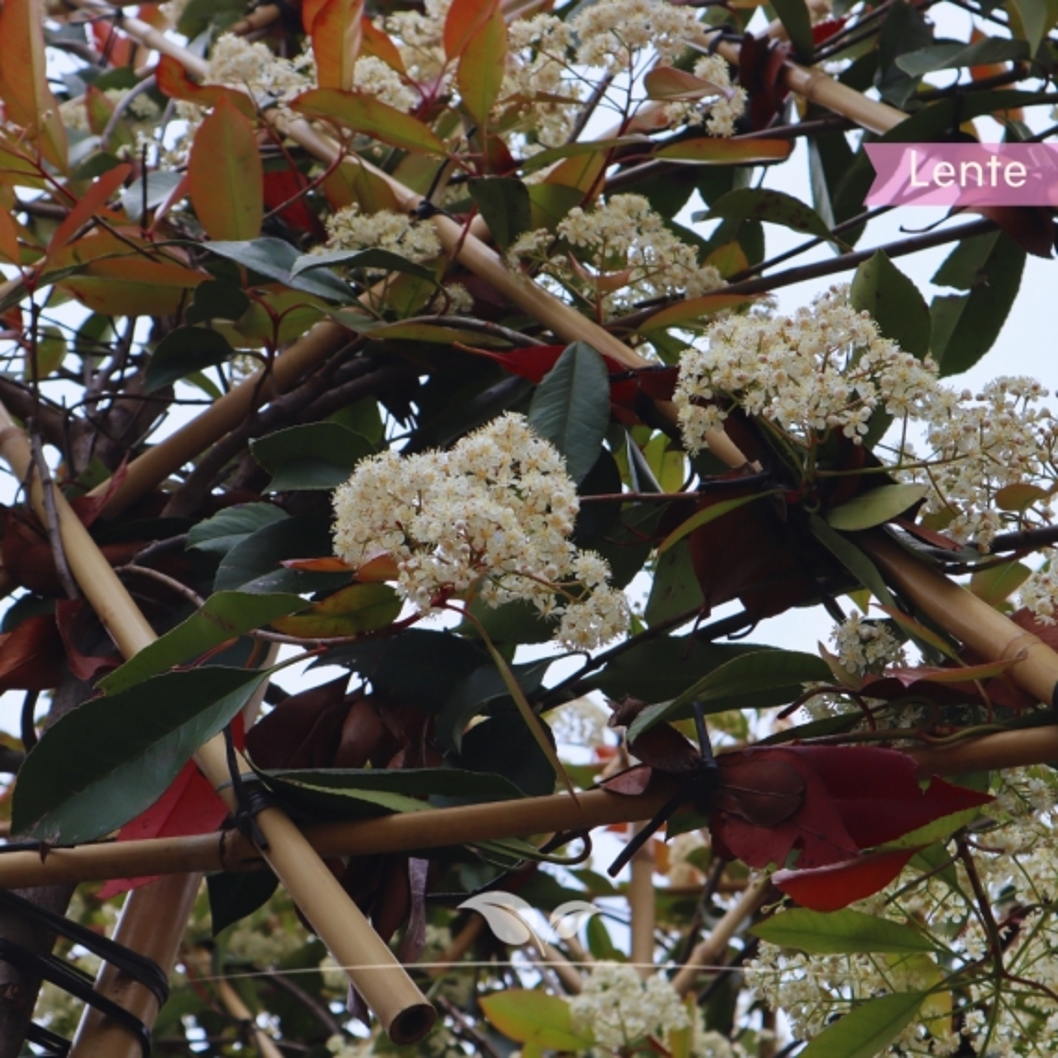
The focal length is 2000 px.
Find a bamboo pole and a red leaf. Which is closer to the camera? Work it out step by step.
Bamboo pole: at (145, 938), depth ~ 92.0 cm
Red leaf: at (830, 802), depth ~ 79.5 cm
Comparison: 79.5 < 92.0
Closer: red leaf
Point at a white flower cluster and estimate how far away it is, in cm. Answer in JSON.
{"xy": [483, 529], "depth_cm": 78.9}
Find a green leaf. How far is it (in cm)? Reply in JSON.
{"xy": [385, 789], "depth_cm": 81.3}
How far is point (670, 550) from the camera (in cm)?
98.1
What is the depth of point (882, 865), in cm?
79.7
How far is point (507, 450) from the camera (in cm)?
83.3
